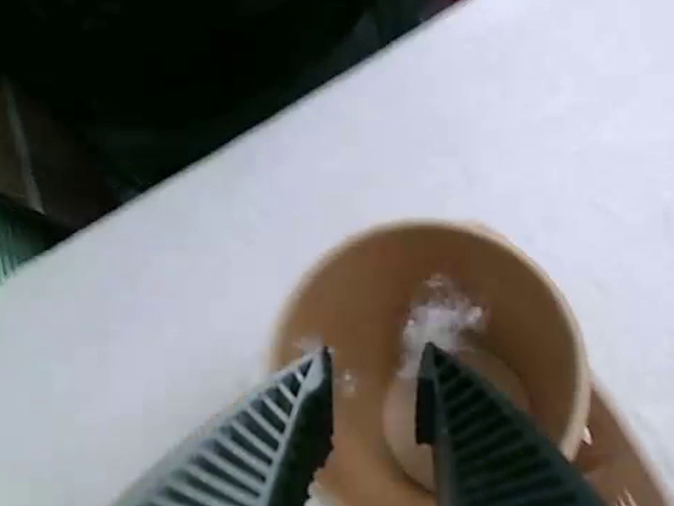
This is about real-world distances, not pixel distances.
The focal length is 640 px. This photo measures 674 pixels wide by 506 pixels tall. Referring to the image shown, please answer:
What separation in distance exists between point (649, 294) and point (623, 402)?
50 mm

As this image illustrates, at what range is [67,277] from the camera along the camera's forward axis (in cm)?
36.6

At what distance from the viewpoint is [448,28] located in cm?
35.5

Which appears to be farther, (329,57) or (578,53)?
(329,57)

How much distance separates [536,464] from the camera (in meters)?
0.102

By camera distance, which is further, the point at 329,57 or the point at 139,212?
the point at 329,57

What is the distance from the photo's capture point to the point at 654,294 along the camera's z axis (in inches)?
11.32

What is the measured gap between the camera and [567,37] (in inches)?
13.25

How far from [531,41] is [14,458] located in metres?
0.347

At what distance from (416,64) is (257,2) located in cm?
28.8

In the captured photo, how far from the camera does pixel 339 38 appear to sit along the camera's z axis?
635 millimetres

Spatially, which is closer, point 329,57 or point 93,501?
point 93,501

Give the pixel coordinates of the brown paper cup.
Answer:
(482, 300)

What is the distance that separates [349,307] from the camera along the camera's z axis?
186 mm

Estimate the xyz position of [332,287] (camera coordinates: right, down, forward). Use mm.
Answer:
(-1, 10, 178)

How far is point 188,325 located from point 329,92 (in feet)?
0.490

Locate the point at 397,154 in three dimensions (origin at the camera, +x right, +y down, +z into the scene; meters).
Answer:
(0.032, -0.052, 0.339)

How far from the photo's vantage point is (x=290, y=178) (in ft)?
1.148
